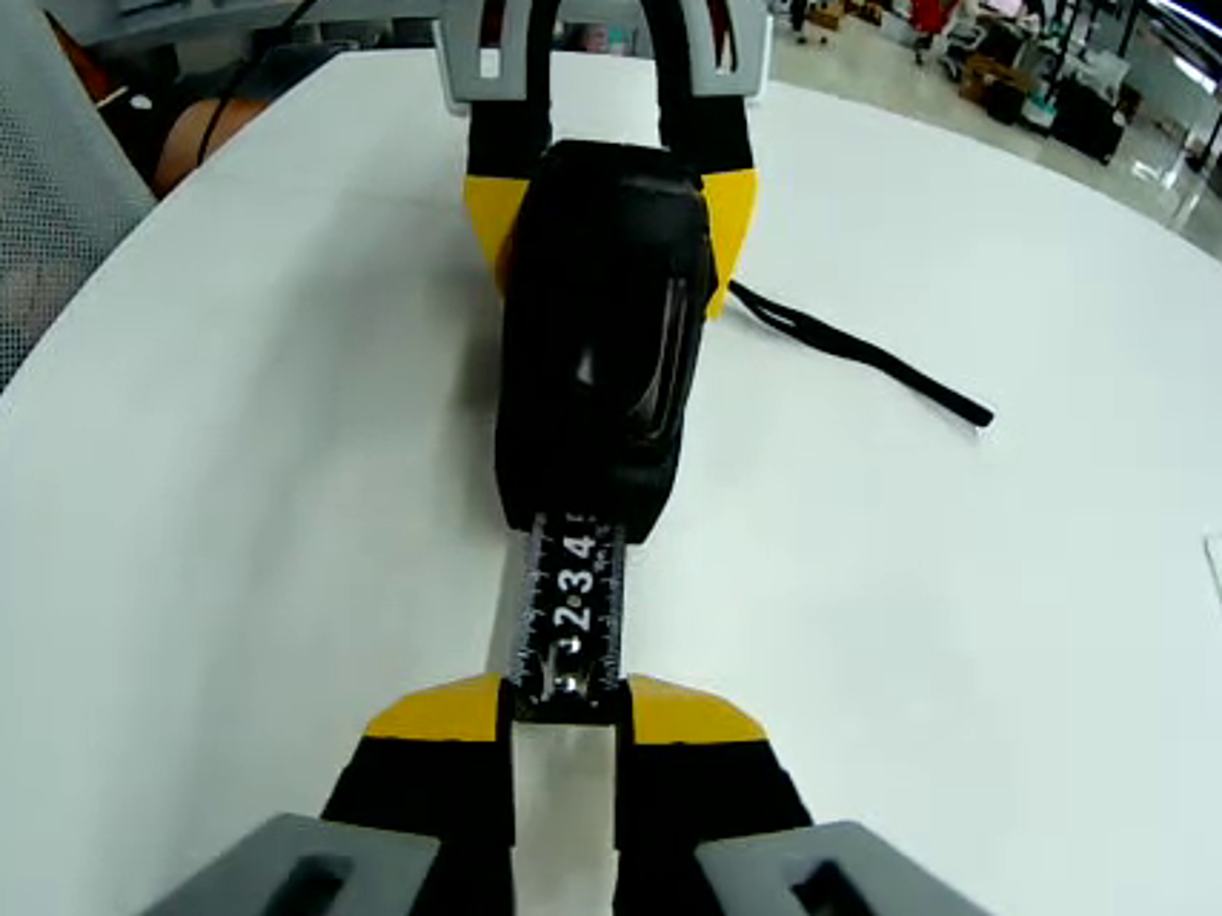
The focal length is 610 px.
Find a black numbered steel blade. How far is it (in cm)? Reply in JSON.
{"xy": [568, 654], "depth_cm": 11.8}
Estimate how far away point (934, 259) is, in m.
0.29
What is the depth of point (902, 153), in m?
0.40
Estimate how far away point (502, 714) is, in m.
0.09
